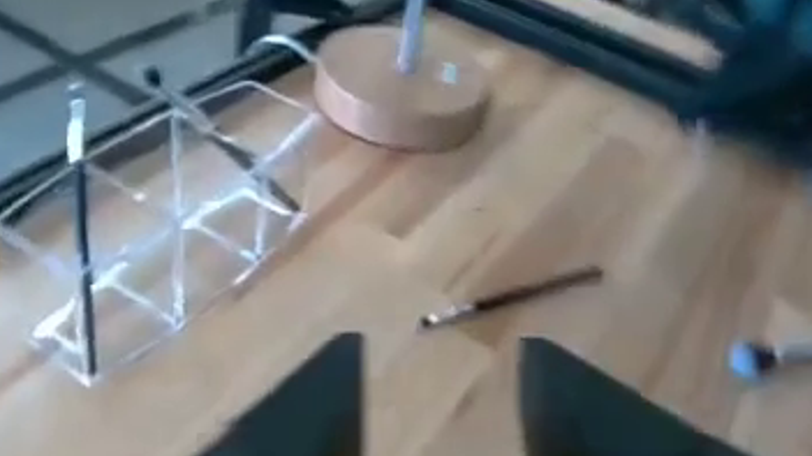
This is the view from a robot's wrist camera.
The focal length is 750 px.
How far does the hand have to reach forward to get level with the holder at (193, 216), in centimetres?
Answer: Roughly 35.6 cm.
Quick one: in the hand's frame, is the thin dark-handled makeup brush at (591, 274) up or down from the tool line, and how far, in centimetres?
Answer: The gripper should go 13.1 cm down.
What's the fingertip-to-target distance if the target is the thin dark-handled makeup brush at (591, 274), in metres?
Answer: 0.406 m in a straight line.
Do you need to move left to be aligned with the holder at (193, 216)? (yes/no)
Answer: Yes
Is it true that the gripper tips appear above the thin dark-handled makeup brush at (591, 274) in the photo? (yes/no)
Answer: No.
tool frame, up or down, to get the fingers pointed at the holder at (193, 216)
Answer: The gripper should go down.
